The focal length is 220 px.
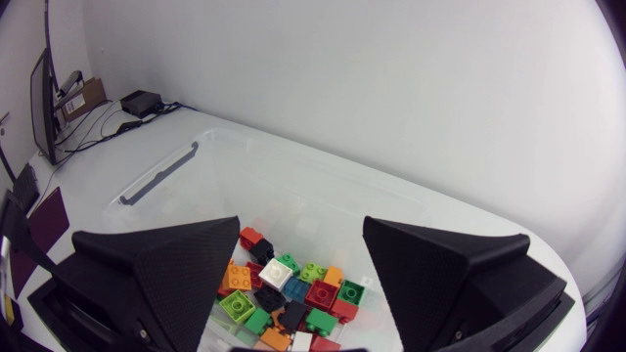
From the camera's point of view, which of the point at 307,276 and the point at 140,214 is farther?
the point at 307,276

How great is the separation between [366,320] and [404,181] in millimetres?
322

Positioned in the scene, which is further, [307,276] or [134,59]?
[134,59]

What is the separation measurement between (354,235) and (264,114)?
0.45m

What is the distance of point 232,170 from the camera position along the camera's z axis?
0.28 m

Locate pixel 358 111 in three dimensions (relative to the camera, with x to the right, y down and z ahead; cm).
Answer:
(11.6, -11.3, 45.7)

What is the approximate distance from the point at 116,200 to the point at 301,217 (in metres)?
0.21

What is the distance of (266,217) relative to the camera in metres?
0.29

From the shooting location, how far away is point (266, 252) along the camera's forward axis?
11.58 inches

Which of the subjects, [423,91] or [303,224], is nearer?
[303,224]

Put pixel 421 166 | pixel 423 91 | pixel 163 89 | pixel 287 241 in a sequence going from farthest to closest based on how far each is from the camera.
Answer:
pixel 163 89 → pixel 421 166 → pixel 423 91 → pixel 287 241

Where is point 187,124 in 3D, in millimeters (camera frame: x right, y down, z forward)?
(-372, -128, 632)

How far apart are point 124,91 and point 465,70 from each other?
1.63 meters

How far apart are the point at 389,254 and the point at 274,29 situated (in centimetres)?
50.0

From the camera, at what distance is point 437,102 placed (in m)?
0.36

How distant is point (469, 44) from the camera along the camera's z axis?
0.27 metres

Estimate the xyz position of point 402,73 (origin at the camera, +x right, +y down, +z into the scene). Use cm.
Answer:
(18.6, -17.2, 36.7)

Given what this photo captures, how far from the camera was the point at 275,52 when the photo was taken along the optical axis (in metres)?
0.47

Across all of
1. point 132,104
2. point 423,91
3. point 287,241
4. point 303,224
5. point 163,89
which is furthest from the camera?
point 163,89

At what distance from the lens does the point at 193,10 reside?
483 millimetres

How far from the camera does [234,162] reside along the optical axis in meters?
0.27

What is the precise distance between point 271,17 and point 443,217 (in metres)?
0.57

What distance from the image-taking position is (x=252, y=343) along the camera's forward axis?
210 mm
